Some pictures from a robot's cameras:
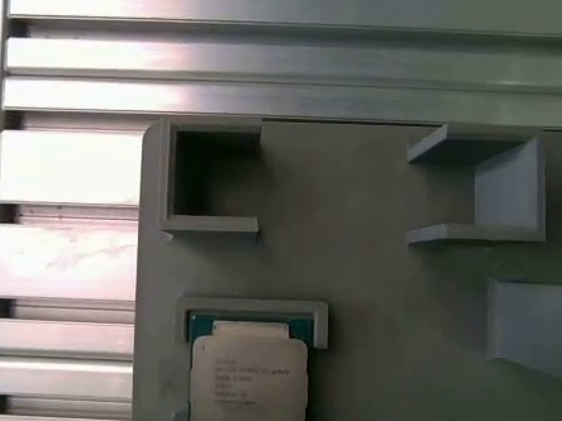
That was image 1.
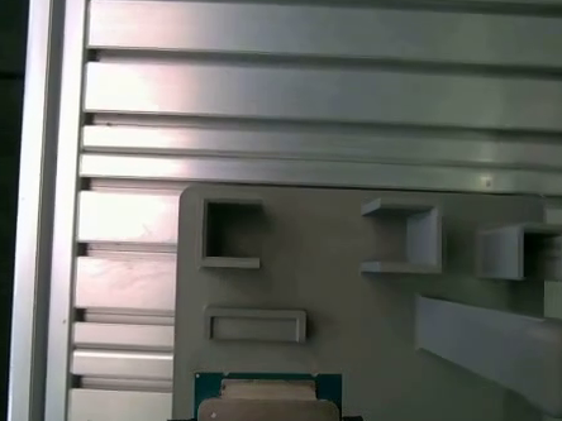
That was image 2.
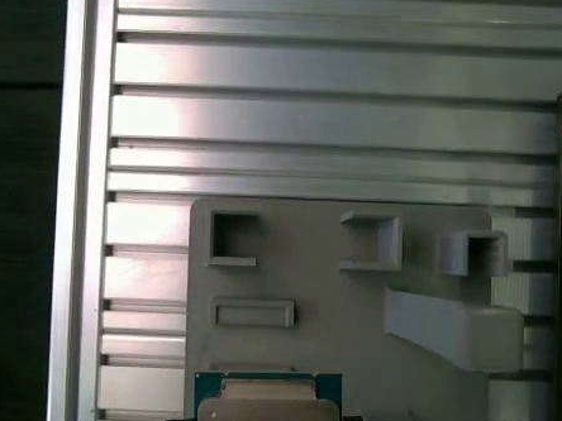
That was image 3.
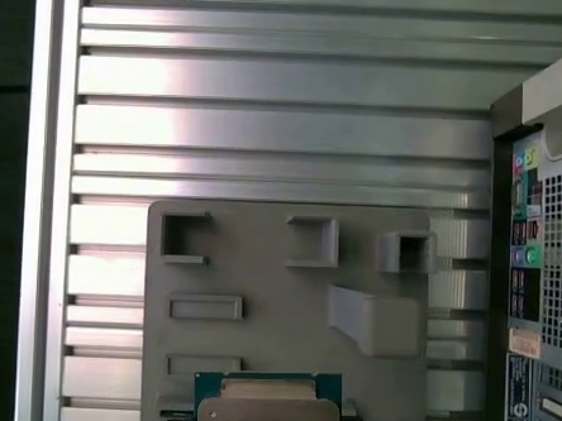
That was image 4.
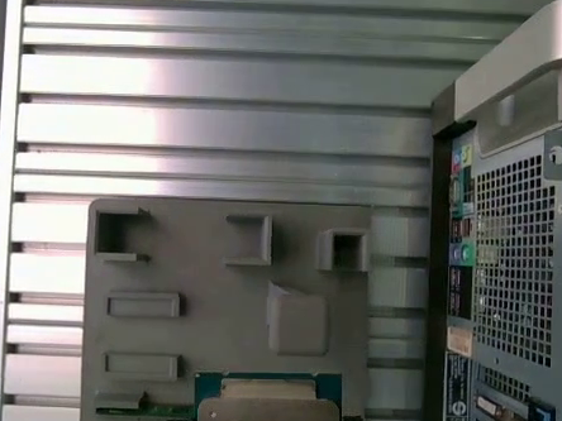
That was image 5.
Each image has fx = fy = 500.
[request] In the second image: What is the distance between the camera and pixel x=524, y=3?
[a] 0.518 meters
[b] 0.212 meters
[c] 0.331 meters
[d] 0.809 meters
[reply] c
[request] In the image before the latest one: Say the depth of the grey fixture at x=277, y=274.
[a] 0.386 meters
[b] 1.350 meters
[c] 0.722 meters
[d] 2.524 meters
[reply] a
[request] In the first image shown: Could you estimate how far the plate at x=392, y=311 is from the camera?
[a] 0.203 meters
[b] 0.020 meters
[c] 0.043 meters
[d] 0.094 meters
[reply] a
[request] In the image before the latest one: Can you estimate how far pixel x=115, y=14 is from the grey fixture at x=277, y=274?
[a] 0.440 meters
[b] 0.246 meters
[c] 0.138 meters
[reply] b
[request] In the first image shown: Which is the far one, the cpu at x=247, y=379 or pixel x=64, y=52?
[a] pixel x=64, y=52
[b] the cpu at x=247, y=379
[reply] a
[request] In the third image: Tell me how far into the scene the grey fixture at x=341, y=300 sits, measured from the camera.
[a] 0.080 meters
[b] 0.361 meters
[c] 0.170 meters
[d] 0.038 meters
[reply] b
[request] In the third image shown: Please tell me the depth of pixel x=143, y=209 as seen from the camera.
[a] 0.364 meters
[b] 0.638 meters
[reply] a
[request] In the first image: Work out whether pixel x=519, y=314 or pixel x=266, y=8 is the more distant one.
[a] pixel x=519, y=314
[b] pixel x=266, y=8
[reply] b
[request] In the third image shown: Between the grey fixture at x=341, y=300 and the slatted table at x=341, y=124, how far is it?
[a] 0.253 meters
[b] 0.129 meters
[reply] b
